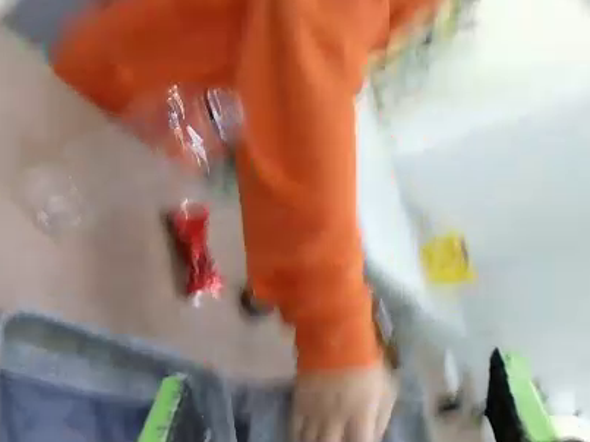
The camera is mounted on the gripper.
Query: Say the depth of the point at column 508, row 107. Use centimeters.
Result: 217.2 centimeters
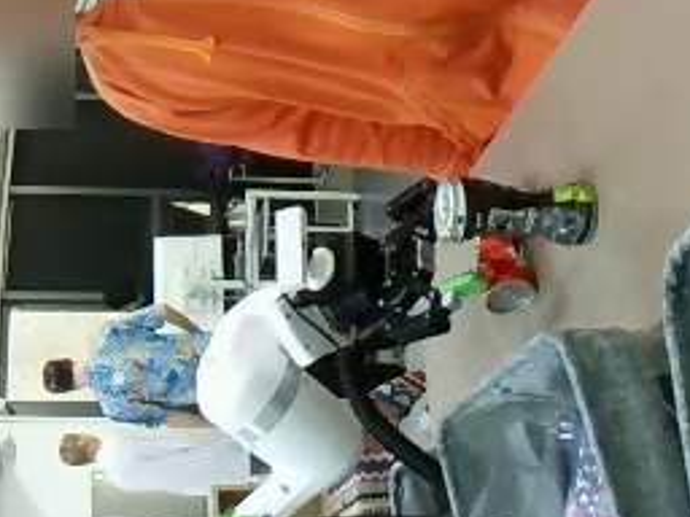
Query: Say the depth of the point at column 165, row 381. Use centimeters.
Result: 422.4 centimeters
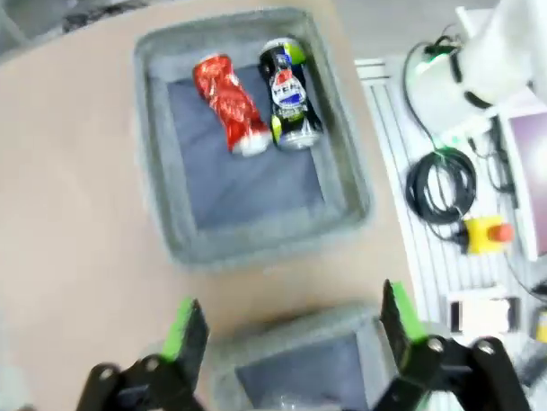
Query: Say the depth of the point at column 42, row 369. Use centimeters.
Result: 33.6 centimeters
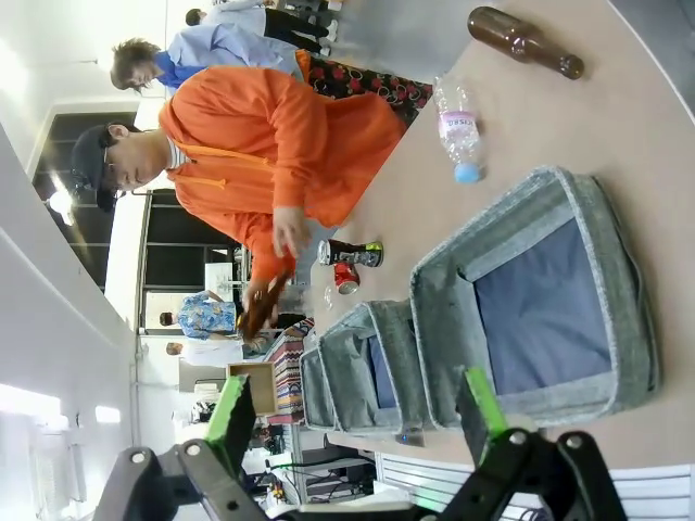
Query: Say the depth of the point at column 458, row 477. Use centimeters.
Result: 74.2 centimeters
